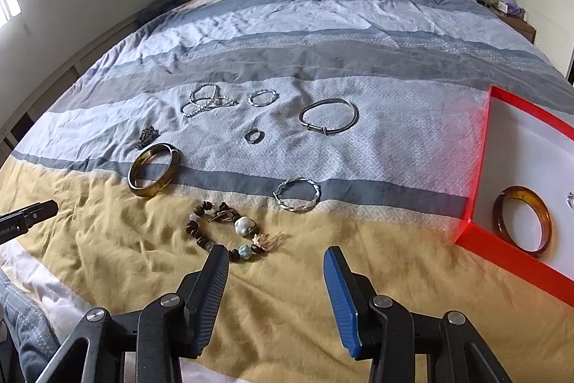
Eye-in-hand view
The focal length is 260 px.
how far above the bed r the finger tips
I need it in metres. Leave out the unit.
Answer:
0.065
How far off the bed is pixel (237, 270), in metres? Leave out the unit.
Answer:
0.000
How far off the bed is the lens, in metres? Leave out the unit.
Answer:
0.187
